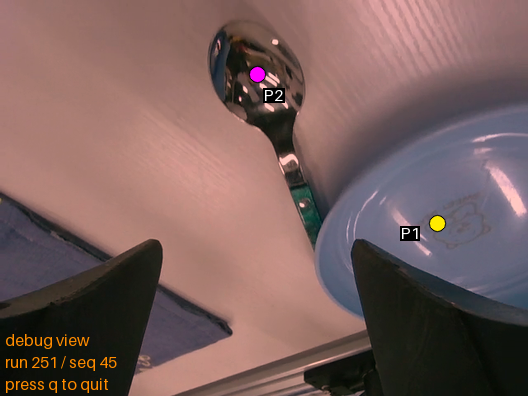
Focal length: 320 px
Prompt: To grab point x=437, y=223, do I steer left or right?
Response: right

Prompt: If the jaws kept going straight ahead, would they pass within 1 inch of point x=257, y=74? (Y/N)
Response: N

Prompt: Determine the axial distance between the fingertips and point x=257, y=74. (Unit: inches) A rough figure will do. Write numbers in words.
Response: two inches

